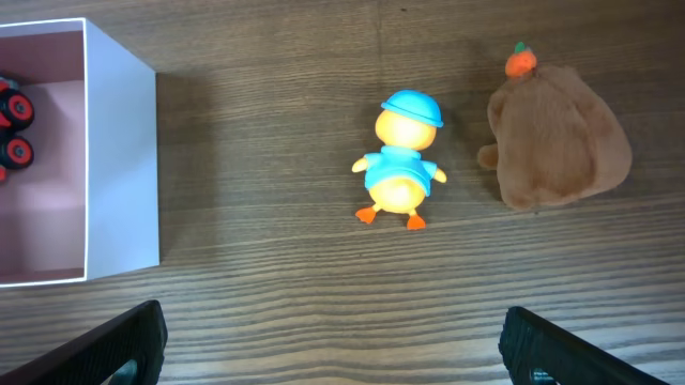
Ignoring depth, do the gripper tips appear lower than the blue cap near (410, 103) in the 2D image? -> Yes
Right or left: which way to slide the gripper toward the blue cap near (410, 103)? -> Right
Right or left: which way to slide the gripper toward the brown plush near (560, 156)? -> Right
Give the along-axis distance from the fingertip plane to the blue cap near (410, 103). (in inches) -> 8.4 in
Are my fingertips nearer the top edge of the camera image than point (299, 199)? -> No
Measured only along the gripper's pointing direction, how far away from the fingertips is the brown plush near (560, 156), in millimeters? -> 160 mm
